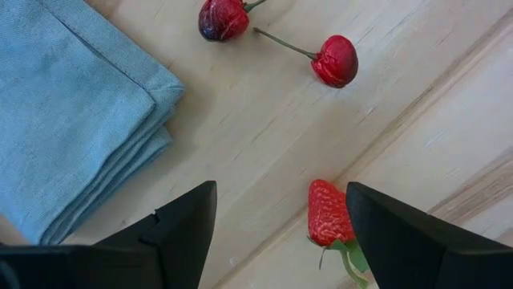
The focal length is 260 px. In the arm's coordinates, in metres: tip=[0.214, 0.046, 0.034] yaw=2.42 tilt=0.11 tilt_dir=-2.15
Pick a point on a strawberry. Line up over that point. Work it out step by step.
Strawberry: pixel (325, 212)
Where the gripper would land: (278, 165)
Gap right in the picture: about 0.022 m
Gap up in the picture: about -0.018 m
Picture right, in the arm's axes = (cos(yaw), sin(yaw)) = (cos(2.42), sin(2.42)) = (-0.751, 0.661)
Picture up, in the arm's axes = (-sin(yaw), cos(yaw)) = (-0.661, -0.751)
Move = gap right * picture right + gap up * picture up = 0.022 * (-0.751, 0.661) + (-0.018) * (-0.661, -0.751) = (-0.005, 0.028) m
New position = tip + move = (0.214, 0.046) + (-0.005, 0.028) = (0.209, 0.074) m
Length of the move = sqrt((-0.005)^2 + 0.028^2) = 0.028 m
Lined up before moving (within 0.02 m)? 0.028 >= 0.02, so no
